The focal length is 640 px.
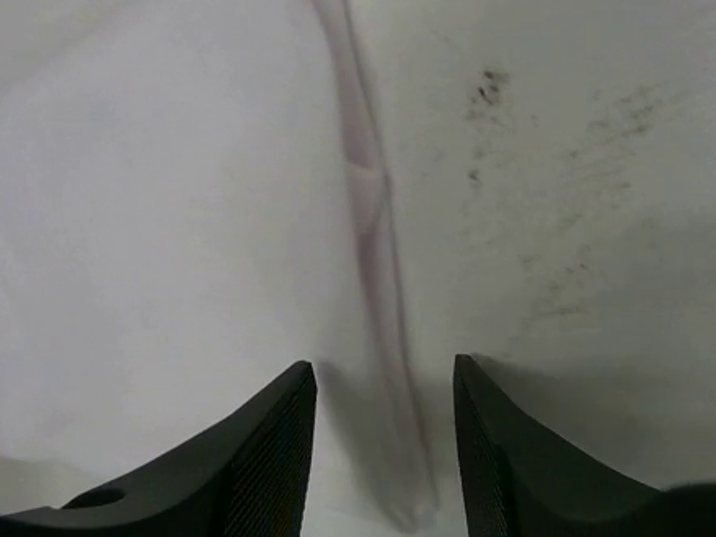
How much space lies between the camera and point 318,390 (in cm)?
18.4

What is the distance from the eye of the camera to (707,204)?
4.28 inches

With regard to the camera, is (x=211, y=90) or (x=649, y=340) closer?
(x=649, y=340)

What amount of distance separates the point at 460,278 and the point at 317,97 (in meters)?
0.06

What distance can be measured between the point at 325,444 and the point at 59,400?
0.580 feet

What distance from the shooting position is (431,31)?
5.54 inches

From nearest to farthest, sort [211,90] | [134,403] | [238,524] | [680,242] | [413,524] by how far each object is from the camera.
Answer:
1. [238,524]
2. [680,242]
3. [413,524]
4. [211,90]
5. [134,403]

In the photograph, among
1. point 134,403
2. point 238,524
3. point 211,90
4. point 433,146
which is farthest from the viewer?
point 134,403

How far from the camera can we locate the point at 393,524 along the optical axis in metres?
0.17

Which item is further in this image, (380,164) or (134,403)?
(134,403)

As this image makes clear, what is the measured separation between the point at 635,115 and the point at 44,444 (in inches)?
12.58

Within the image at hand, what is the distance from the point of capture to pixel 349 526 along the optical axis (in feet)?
0.61

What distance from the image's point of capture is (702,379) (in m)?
0.11

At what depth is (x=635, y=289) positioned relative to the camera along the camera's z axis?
119mm

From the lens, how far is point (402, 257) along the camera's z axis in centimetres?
15.6

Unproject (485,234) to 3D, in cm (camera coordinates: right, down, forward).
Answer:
(2.8, -0.7, 14.0)

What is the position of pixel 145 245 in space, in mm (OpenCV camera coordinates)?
(-74, -8, 232)

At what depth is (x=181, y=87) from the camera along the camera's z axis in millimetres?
203

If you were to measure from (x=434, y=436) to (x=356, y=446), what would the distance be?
1.13 inches

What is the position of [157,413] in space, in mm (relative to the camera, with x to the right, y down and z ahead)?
(-76, 55, 247)

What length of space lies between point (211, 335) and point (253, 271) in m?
0.03

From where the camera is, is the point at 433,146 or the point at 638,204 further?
the point at 433,146

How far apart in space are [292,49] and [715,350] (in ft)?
0.40
